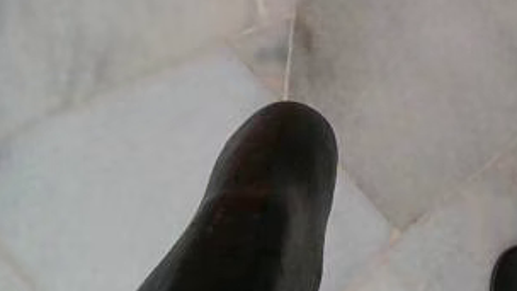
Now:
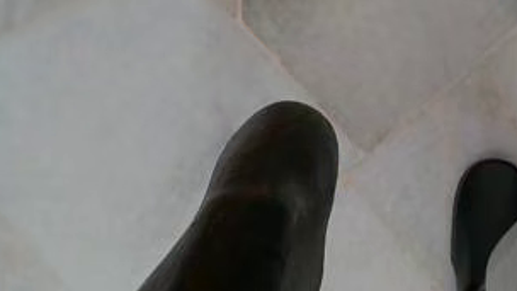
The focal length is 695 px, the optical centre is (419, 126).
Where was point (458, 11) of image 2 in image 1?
[490, 99]
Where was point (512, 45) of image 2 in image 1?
out of view
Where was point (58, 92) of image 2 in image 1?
[108, 168]
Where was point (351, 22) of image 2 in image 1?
[389, 108]
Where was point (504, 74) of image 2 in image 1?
out of view
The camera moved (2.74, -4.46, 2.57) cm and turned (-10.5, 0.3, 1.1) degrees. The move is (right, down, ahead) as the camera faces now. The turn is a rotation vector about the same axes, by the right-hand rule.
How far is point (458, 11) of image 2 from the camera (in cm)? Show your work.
Match in image 1: (490, 99)
Lens distortion: small
With the camera's turn undone = (490, 99) rotated by (10.5, -0.3, -1.1) degrees = (486, -32)
Disparity in y = -32 - 11 = -43 px
Pixels from centre = -32 - 126 = -158 px
Depth = (focal length * move down - pixels from centre * move ahead) / disparity = (695 * (-4.46) - (-158) * 2.57) / (-43) = (-3099.7 - (-406.06)) / (-43) = -2693.64 / (-43) = 62.6 cm
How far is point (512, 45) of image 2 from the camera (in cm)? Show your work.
Match in image 1: out of view, so can't triangulate
Estimated depth ≈ 62.4 cm
